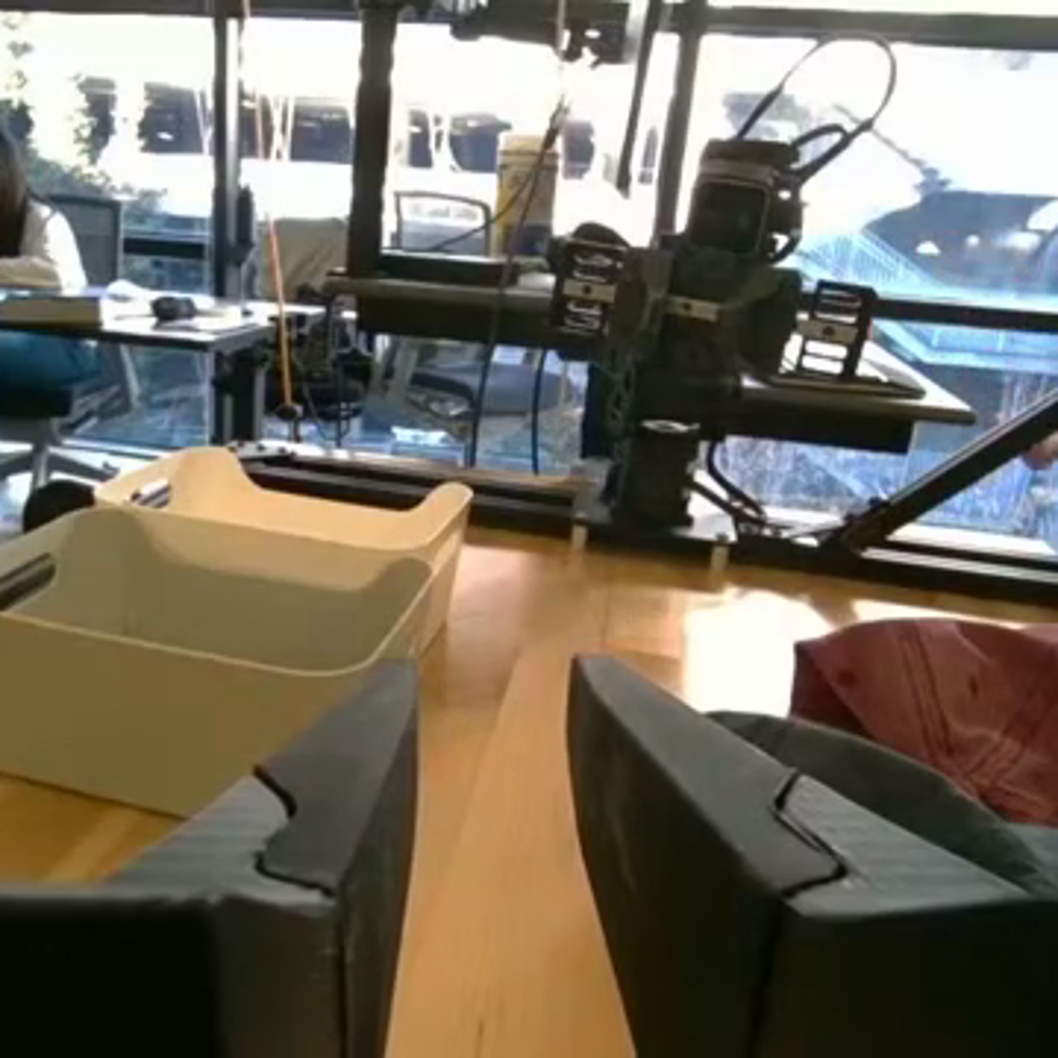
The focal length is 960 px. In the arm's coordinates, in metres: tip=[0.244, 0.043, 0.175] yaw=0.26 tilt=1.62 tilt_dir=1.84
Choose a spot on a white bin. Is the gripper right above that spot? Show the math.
White bin: at (145, 671)
Going straight down, the gripper lands: below the picture
Offset right in the picture ≈ -0.103 m
Offset up in the picture ≈ 0.233 m
Picture right, in the arm's axes = (cos(yaw), sin(yaw)) = (cos(0.26), sin(0.26)) = (0.966, 0.257)
Picture up, in the arm's axes = (-sin(yaw), cos(yaw)) = (-0.257, 0.966)
Move = offset right × picture right + offset up × picture up = -0.103 × (0.966, 0.257) + 0.233 × (-0.257, 0.966) = (-0.159, 0.199) m
New position = tip + move = (0.244, 0.043) + (-0.159, 0.199) = (0.085, 0.242) m
Distance to move = √((-0.159)² + 0.199²) = 0.255 m
Lined up (within 0.02 m)? 0.255 ≥ 0.02, so no
